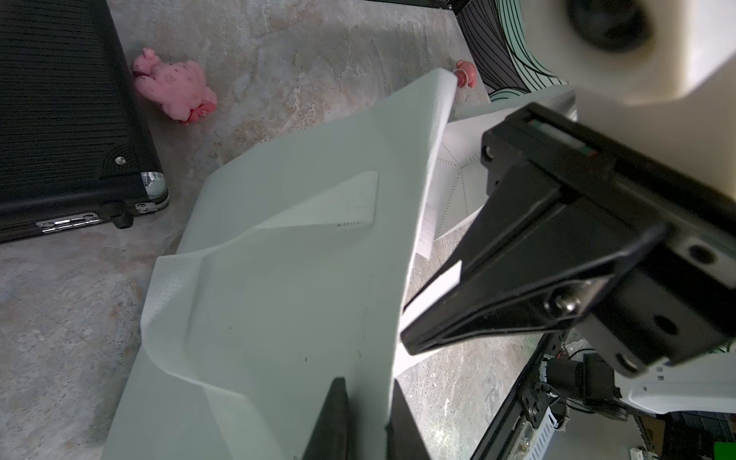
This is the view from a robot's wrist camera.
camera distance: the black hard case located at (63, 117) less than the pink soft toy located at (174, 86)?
Yes.
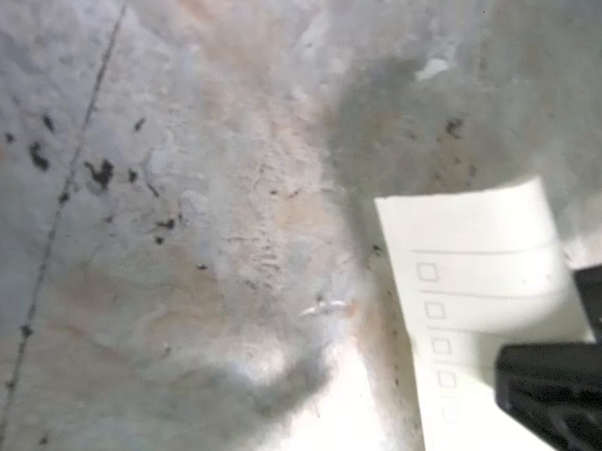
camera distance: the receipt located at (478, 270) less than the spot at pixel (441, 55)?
Yes.
